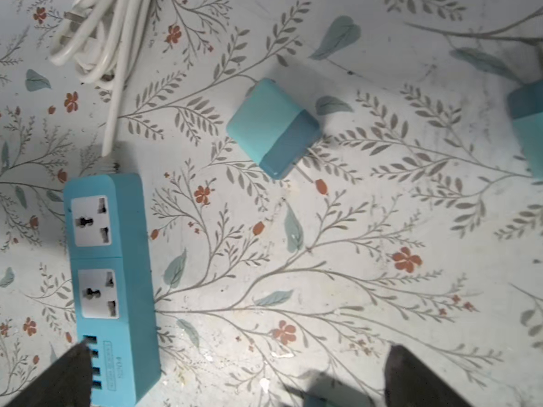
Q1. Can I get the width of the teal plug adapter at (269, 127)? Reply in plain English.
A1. To fit around the teal plug adapter at (269, 127), the fingers should spread 5 cm.

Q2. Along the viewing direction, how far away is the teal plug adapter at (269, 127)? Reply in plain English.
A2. The camera depth at the teal plug adapter at (269, 127) is 18 cm.

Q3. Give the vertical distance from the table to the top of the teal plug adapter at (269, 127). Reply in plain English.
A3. The top of the teal plug adapter at (269, 127) is 3 cm above the table.

